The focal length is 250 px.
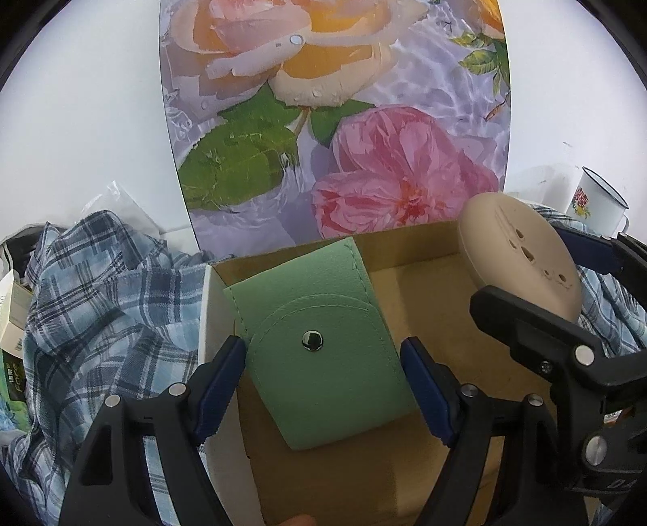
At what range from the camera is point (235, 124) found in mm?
153

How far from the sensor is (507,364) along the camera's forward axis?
13.3 centimetres

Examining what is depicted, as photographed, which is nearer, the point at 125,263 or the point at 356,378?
the point at 356,378

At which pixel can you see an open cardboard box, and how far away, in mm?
[424, 279], 182 mm

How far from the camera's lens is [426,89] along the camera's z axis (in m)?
0.14

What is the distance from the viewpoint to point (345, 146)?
16.9cm

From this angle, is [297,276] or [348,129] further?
[348,129]

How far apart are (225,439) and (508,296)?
13.7 centimetres

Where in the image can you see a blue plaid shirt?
(105,307)

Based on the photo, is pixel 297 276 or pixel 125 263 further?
pixel 125 263

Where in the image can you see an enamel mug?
[598,206]

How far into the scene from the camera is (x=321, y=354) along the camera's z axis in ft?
0.35

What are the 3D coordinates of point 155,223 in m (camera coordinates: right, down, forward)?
(-0.212, -0.061, 0.260)

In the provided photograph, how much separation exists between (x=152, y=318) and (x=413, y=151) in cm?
23.5

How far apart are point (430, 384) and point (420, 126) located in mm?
179

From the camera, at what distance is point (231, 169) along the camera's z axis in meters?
0.17

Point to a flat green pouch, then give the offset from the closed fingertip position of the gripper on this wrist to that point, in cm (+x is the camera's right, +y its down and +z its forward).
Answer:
(324, 347), offset (0.1, -0.1, -2.2)

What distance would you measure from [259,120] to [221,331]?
5.82 inches

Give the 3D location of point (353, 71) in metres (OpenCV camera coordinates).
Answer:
(0.022, -0.144, 0.134)

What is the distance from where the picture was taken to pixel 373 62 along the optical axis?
0.425ft

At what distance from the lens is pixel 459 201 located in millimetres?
196
